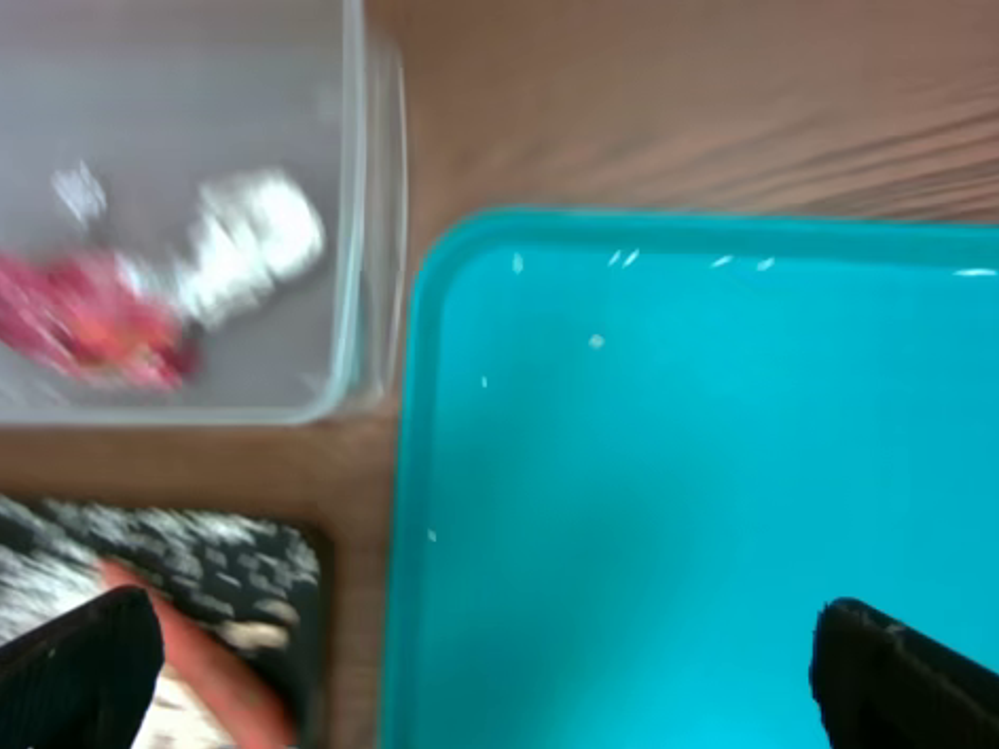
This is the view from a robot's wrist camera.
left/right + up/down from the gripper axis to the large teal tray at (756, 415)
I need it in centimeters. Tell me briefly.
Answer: You'd move 12.7 centimetres right and 8.4 centimetres down.
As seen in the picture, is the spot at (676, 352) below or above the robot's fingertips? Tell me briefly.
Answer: In the picture, the spot at (676, 352) is above the robot's fingertips.
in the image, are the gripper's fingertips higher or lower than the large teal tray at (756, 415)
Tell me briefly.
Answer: The gripper's fingertips are lower in the image.
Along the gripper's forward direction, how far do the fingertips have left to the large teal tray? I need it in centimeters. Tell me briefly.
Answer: Around 21.3 centimetres to go.
